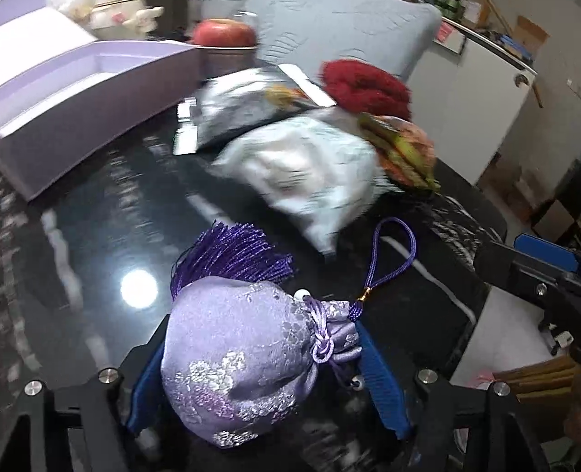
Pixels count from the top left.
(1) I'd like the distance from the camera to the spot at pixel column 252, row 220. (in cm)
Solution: 17.0 centimeters
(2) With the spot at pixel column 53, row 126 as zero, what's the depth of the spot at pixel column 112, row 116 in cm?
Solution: 5.1 centimeters
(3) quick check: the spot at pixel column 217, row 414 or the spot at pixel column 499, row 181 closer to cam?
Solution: the spot at pixel column 217, row 414
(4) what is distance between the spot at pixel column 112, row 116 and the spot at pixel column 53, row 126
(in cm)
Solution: 5.9 centimeters
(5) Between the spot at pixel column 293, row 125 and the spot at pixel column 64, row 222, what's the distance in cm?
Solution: 15.9 centimeters
